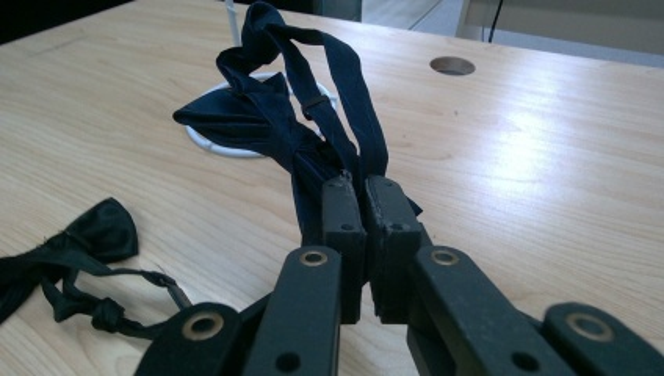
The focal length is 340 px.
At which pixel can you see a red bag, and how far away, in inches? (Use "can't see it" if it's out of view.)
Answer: can't see it
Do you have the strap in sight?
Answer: Yes
